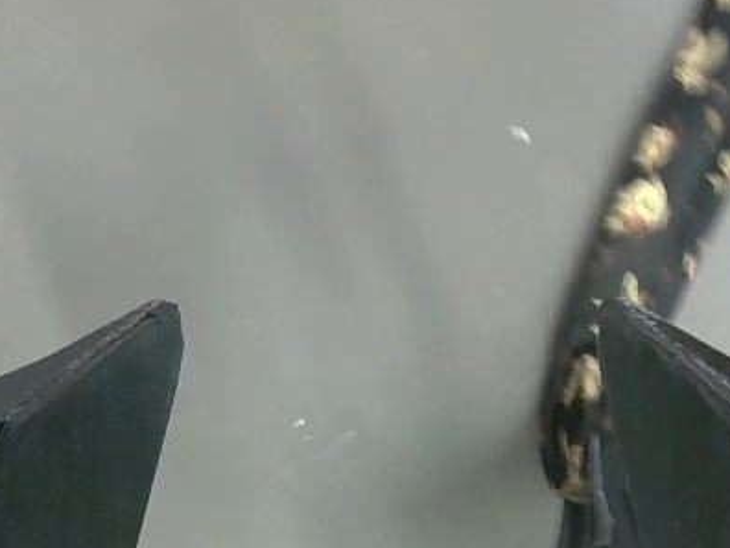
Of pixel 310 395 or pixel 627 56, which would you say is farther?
pixel 627 56

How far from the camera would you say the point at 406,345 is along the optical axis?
30.9 centimetres

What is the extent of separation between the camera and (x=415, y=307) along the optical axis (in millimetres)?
310

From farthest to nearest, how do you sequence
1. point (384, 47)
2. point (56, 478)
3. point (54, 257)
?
1. point (384, 47)
2. point (54, 257)
3. point (56, 478)

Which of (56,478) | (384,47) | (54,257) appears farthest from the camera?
(384,47)

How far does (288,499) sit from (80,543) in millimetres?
200

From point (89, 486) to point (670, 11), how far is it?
1.090 ft

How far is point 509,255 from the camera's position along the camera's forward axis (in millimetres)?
317

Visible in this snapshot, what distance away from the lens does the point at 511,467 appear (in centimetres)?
31.6

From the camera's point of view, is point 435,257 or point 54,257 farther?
point 435,257

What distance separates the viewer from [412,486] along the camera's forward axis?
0.308 metres

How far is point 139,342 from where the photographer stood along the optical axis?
0.128 m

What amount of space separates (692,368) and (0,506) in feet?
0.303

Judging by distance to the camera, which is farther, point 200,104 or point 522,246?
point 522,246

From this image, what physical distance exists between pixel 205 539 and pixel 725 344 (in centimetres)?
24.7

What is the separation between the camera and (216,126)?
0.295 m

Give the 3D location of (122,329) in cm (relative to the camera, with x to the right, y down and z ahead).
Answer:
(-4.2, 0.9, 12.7)

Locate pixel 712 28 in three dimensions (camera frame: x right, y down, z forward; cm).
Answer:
(16.8, -11.9, 33.6)

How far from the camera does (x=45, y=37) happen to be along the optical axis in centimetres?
28.3

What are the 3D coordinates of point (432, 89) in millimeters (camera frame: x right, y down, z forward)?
(30, -81, 313)

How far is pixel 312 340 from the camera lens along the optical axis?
302 mm

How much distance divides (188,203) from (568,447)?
0.613 feet

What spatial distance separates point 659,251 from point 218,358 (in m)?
0.198
